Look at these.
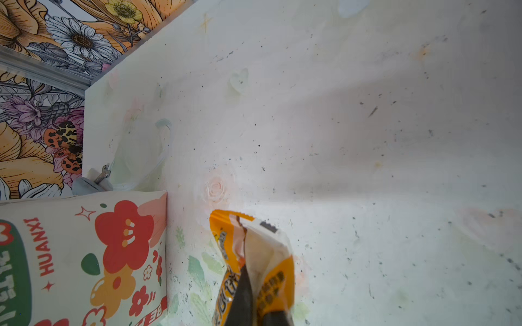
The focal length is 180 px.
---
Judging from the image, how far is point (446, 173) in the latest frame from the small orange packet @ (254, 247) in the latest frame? approximately 0.180 metres
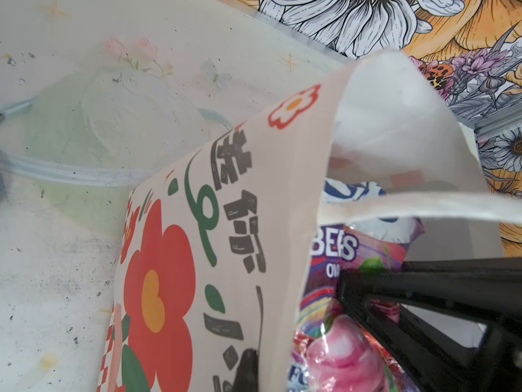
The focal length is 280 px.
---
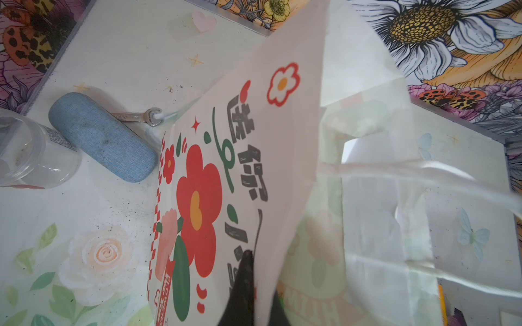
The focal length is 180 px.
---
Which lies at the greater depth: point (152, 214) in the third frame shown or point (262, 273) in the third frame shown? point (152, 214) in the third frame shown
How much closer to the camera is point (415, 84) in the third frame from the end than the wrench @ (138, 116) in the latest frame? 0.148 metres
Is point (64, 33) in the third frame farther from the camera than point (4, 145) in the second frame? yes
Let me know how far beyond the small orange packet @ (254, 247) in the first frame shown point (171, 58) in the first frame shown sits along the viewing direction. approximately 0.274 metres
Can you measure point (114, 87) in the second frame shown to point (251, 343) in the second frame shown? approximately 0.342 metres
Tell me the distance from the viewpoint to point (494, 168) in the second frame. approximately 0.772 metres
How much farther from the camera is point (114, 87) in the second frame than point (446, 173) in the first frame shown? 0.178 metres
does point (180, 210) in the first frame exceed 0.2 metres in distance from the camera yes
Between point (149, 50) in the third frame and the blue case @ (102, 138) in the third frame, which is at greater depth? point (149, 50) in the third frame
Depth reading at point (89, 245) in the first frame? approximately 0.202 metres
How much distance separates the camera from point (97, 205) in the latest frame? approximately 0.281 metres
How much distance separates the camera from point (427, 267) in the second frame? approximately 0.120 metres
